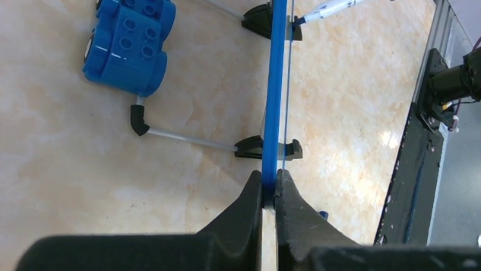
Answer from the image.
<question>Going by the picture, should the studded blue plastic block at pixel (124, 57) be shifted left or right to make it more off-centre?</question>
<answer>left</answer>
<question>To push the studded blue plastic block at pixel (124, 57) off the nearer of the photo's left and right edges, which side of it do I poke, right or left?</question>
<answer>right</answer>
